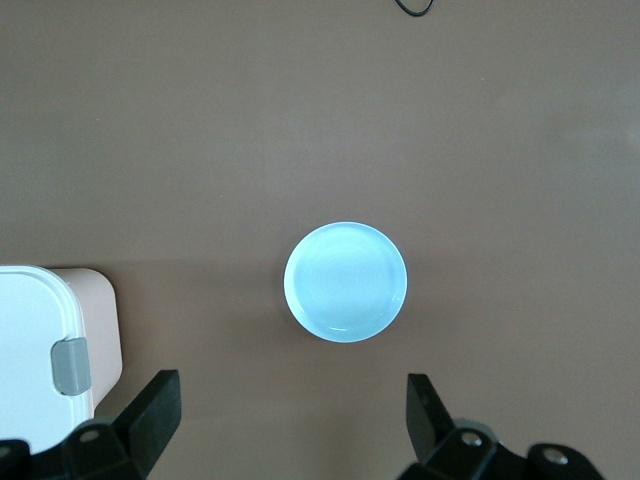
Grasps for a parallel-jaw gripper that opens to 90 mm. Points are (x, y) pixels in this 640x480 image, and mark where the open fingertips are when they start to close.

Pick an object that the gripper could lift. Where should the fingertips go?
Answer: [[289, 246], [316, 261]]

